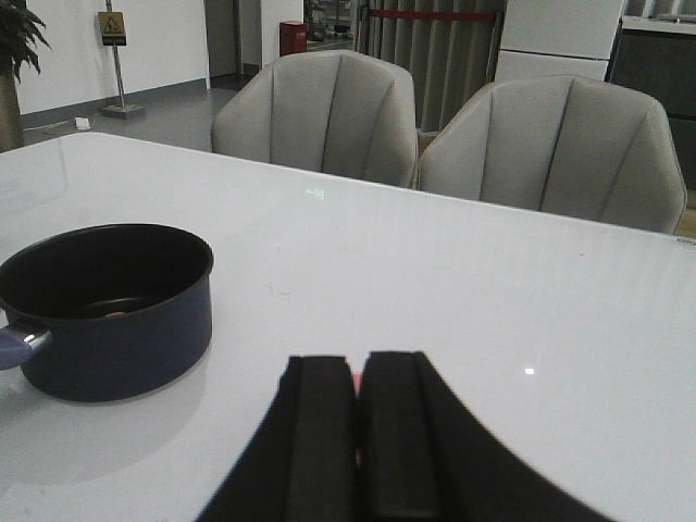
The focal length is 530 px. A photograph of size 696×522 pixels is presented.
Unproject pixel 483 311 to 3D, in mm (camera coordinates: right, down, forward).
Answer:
(151, 69, 585)

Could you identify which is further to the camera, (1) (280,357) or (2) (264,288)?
(2) (264,288)

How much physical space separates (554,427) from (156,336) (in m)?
0.33

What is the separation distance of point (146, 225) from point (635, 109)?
2.978 ft

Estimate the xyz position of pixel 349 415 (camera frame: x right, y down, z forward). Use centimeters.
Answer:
(0.1, 2.7, 8.6)

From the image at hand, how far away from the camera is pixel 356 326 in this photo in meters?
0.55

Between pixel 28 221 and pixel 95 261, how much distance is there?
284 millimetres

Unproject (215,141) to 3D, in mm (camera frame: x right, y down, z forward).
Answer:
(-292, -241, 1213)

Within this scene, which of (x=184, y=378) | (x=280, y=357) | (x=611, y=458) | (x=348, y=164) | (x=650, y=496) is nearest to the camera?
(x=650, y=496)

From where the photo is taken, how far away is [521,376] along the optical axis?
49.0 cm

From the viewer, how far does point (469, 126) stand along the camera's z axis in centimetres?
109.2

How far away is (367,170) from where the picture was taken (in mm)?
1192

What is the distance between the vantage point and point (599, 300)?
618 millimetres

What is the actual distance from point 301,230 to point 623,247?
0.45 m

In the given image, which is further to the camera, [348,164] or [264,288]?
[348,164]

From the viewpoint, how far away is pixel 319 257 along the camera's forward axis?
2.237 feet

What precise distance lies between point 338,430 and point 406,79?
1.17 metres

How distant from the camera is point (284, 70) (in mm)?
1235

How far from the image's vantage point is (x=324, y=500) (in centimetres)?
6.9

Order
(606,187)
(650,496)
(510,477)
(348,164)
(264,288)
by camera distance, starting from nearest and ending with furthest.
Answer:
(510,477), (650,496), (264,288), (606,187), (348,164)

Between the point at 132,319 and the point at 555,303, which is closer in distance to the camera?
the point at 132,319

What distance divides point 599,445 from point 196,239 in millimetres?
385

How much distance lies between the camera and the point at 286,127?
1.25 m
